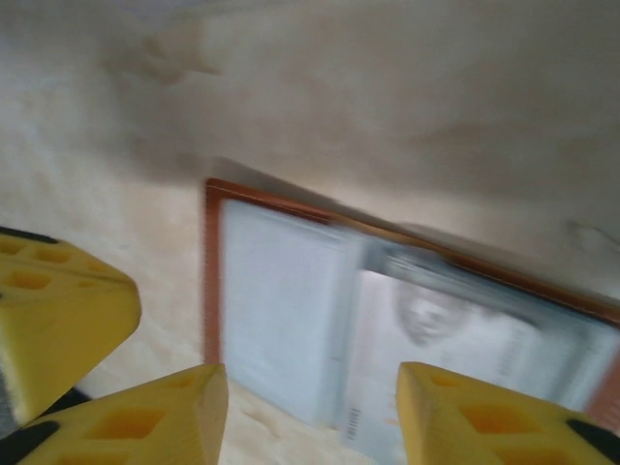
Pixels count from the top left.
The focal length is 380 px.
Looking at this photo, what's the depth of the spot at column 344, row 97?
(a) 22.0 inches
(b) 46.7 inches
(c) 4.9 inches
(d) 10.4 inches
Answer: c
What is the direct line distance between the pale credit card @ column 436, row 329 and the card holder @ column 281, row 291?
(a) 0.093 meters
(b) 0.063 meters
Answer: b
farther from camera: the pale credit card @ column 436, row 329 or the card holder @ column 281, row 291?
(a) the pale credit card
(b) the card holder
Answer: b
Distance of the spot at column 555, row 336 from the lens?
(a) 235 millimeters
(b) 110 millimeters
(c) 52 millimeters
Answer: b
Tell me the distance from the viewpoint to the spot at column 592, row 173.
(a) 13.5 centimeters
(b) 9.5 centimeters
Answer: b
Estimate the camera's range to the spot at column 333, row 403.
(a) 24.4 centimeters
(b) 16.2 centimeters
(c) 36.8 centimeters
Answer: b
